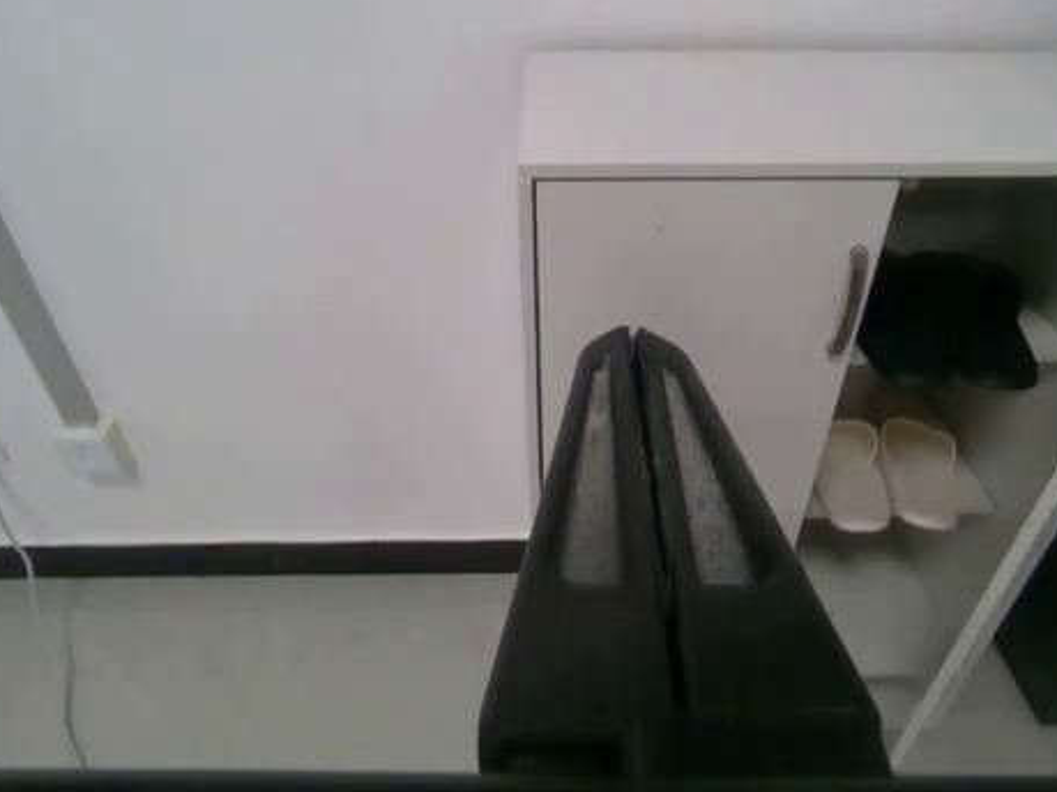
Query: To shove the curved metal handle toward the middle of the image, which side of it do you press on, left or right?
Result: Right.
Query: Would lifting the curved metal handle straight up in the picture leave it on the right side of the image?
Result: Yes.
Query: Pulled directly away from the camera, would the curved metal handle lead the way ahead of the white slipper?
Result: No.
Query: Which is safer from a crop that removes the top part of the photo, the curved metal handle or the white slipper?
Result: The white slipper.
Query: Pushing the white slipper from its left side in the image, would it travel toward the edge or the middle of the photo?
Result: The edge.
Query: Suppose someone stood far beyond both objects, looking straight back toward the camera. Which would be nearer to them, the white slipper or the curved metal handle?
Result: The white slipper.
